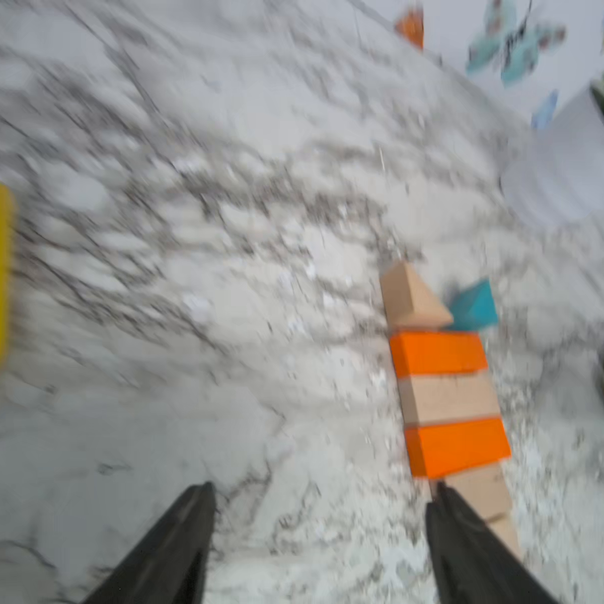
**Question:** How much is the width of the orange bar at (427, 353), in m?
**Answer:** about 0.028 meters

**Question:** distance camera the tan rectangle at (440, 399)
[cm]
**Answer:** about 22.8 centimeters

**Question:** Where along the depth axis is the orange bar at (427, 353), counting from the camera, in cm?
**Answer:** about 23.7 centimeters

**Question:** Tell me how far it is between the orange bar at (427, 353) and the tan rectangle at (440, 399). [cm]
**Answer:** about 3.0 centimeters

